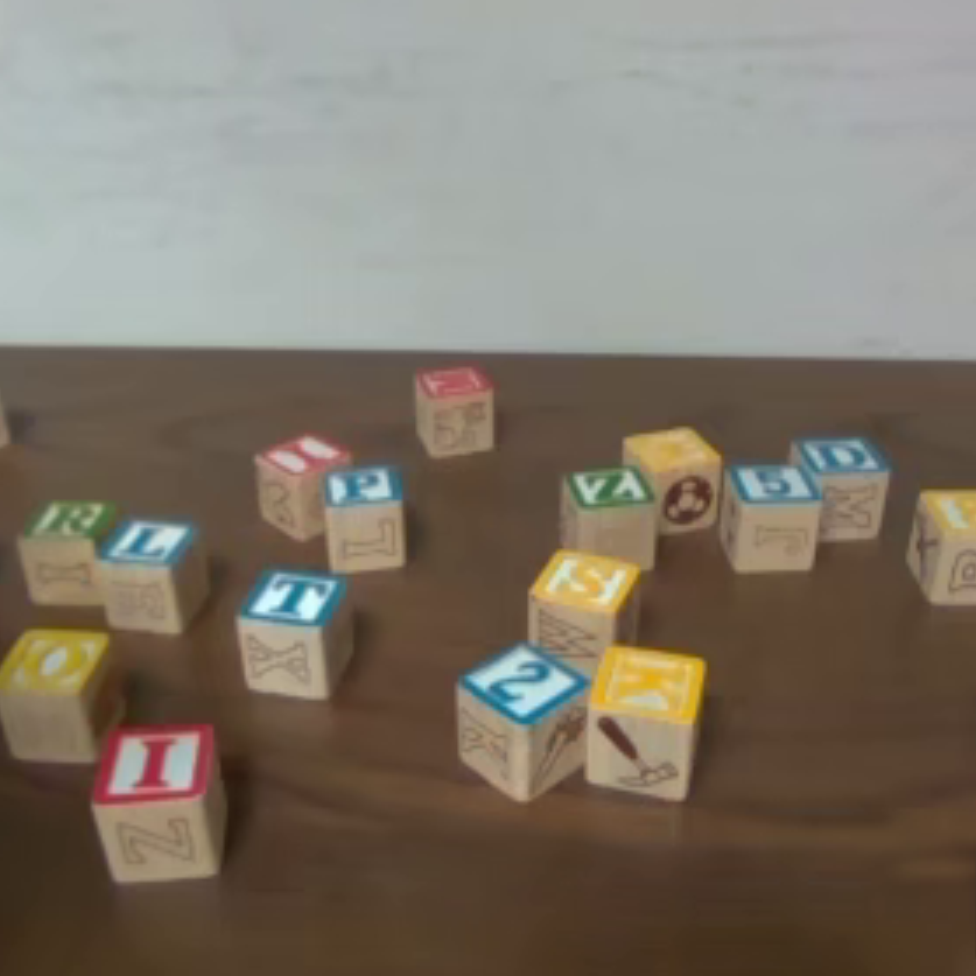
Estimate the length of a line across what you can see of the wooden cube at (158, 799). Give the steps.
Actual span ≈ 4.1 cm
Endpoints: (155, 727), (162, 878)
Span in the image = sqrt((162 - 155)^2 + (878 - 727)^2) = 151 px
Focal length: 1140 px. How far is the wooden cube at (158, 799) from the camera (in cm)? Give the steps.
Distance = focal length * actual span / span in the image = 1140 * 4.1 / 151 = 31.0 cm
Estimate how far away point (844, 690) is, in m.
0.370
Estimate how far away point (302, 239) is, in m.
0.603
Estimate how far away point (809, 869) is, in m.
0.308
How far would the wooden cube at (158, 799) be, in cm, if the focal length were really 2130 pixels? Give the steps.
Distance = focal length * actual span / span in the image = 2130 * 4.1 / 151 = 57.8 cm
